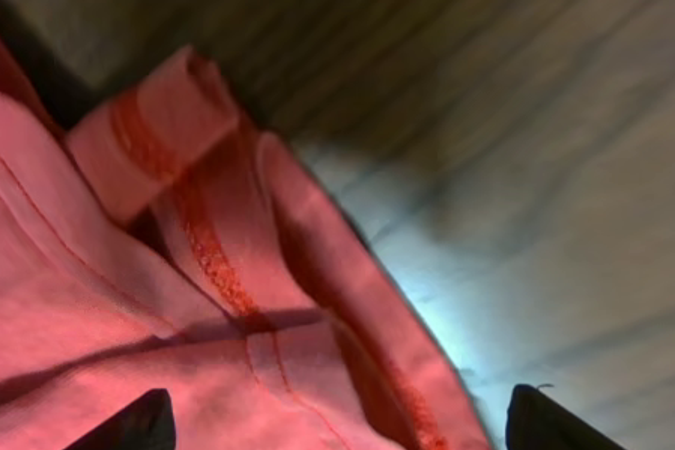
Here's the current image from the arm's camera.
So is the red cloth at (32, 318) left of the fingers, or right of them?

With respect to the fingers, the red cloth at (32, 318) is located on the left.

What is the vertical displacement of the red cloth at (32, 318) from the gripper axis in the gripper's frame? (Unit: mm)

In the gripper frame, the red cloth at (32, 318)'s up/down displacement from the approach line is 13 mm up.

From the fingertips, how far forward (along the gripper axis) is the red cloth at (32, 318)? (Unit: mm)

The gripper's remaining advance to be level with the red cloth at (32, 318) is 18 mm.

